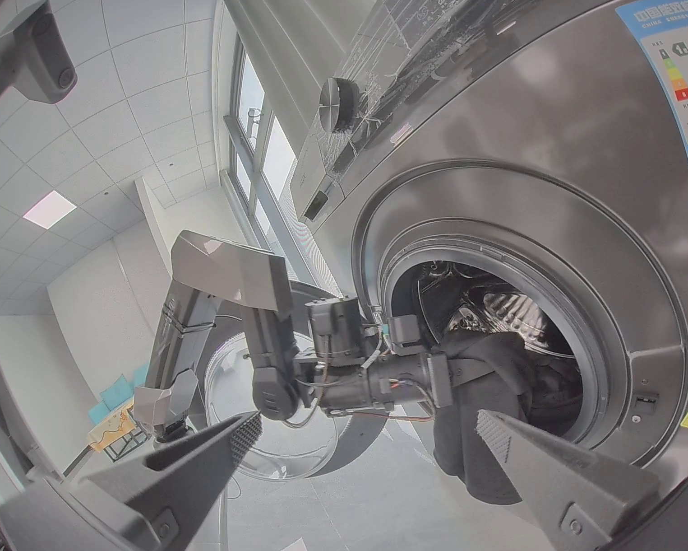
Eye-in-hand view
the surface at (283, 351) z-depth - 0.244 m.
shallower of the surface at (557, 158) and the surface at (409, 90) - The surface at (557, 158).
depth to the surface at (496, 201) - 0.145 m.
camera range to the surface at (263, 170) - 2.628 m.
